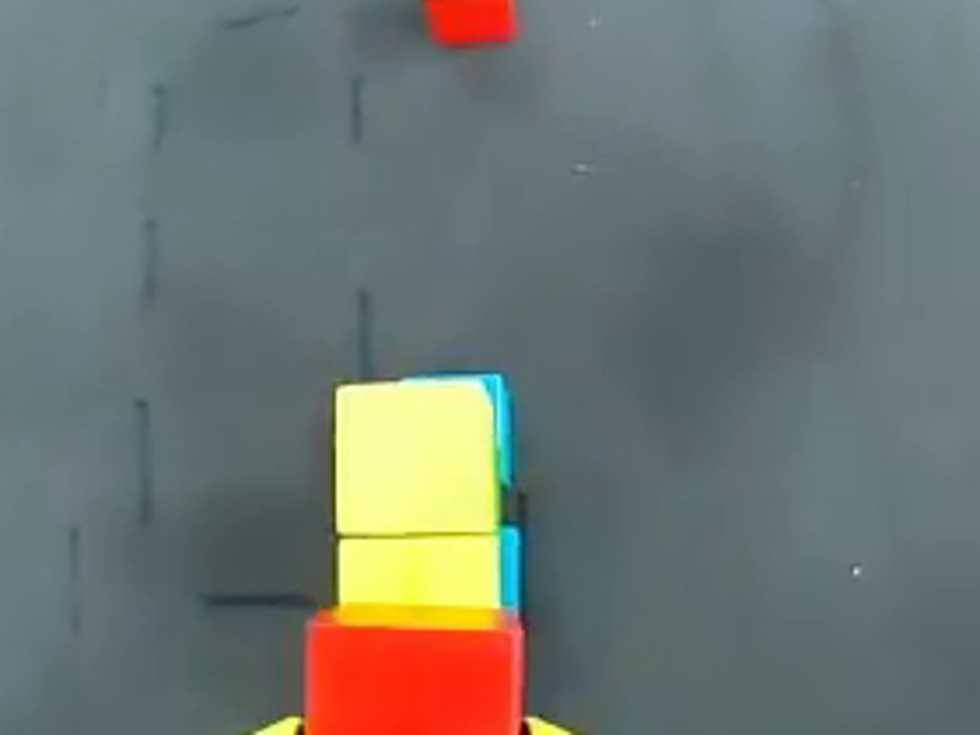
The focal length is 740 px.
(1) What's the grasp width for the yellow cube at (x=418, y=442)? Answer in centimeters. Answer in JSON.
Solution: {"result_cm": 3.1}
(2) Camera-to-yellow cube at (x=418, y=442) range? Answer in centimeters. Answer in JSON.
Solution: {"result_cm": 14.6}
